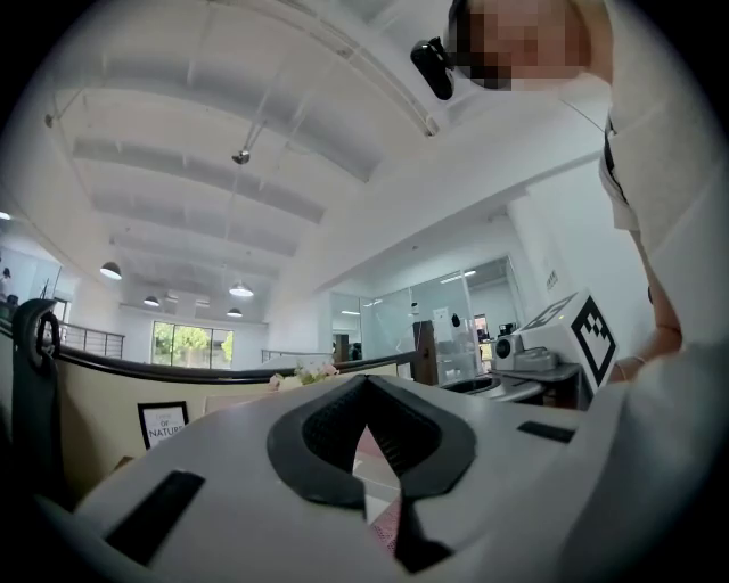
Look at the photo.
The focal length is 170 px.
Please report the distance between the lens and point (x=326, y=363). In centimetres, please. 52.0
